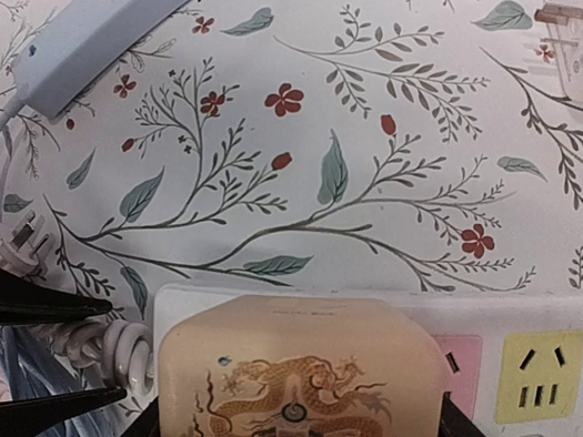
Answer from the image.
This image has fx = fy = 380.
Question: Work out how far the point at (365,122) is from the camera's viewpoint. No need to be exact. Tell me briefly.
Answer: Looks like 6 in.

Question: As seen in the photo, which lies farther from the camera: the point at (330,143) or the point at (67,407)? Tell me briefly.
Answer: The point at (330,143).

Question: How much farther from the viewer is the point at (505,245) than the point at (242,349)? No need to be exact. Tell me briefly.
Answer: Looks like 3 in.

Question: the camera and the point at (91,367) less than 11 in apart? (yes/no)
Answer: Yes.

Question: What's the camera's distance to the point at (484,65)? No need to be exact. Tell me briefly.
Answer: It's roughly 6 in from the lens.

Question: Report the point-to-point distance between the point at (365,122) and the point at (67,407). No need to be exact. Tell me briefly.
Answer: 7 in or so.

